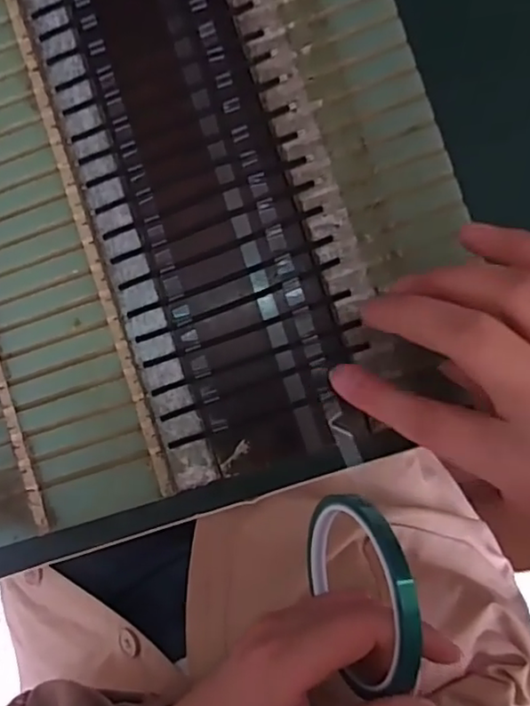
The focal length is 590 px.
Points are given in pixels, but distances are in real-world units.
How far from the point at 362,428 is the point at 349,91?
0.475 feet

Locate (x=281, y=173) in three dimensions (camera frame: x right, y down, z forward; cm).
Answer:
(0.5, -7.7, 27.0)

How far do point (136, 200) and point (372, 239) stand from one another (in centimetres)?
10.4

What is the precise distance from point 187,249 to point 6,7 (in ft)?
0.448

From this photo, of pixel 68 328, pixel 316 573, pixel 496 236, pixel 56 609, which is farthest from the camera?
pixel 56 609

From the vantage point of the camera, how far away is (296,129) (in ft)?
0.889

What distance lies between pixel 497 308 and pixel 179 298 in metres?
0.125

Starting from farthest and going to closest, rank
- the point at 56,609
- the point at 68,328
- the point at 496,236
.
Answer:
the point at 56,609
the point at 68,328
the point at 496,236

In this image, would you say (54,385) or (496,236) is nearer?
(496,236)

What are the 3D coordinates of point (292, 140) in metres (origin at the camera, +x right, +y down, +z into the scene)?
(0.009, -0.091, 0.271)

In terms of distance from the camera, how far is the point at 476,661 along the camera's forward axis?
14.06 inches

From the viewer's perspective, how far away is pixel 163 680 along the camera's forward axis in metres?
0.343

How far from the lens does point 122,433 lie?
0.253 meters

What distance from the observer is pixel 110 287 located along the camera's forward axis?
259 mm

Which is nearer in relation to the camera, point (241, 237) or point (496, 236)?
point (496, 236)

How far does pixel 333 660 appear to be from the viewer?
23.7 cm

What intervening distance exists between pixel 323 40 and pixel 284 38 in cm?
1.7

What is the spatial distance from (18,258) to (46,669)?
0.317 m

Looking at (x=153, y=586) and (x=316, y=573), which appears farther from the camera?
(x=153, y=586)

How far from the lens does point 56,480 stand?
0.250m

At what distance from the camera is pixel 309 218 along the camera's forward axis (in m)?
0.269

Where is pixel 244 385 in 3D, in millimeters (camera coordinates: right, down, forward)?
(-11, 15, 263)

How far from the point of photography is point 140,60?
0.269 m
